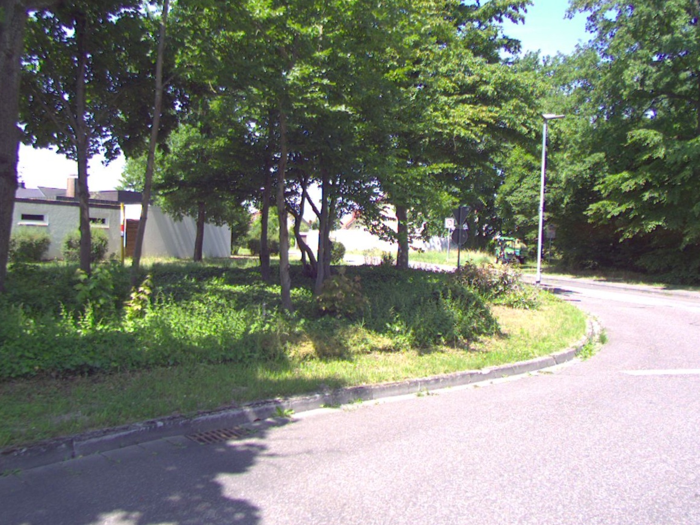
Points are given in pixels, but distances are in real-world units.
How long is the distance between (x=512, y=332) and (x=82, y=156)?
30.4ft

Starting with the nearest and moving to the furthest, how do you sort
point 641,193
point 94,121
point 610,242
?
1. point 94,121
2. point 641,193
3. point 610,242

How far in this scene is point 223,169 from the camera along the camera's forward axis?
1666 centimetres

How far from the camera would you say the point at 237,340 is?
6.93 metres

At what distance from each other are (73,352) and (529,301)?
10119mm

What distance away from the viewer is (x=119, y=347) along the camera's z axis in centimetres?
609

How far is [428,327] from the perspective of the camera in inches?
342

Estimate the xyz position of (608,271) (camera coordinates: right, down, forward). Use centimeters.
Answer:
(1252, 40, 3143)

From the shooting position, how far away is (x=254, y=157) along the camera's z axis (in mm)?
13992

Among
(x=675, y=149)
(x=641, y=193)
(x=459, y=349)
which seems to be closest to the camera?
(x=459, y=349)

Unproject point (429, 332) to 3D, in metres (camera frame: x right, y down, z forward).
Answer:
(1.07, 0.93, 8.52)

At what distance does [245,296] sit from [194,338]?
3.91 m

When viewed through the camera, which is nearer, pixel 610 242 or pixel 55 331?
pixel 55 331

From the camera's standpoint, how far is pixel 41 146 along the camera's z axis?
593 inches

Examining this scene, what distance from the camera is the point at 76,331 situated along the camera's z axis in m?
6.76

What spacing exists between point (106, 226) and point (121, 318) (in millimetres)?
18481

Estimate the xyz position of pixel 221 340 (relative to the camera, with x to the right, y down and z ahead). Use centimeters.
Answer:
(-151, 88, 683)

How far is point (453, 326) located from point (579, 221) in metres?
26.5

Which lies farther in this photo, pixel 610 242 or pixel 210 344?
pixel 610 242

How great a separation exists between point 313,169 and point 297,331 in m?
3.57

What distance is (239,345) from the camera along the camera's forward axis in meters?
6.82

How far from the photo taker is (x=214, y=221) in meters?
26.7

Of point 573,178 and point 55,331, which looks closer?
point 55,331
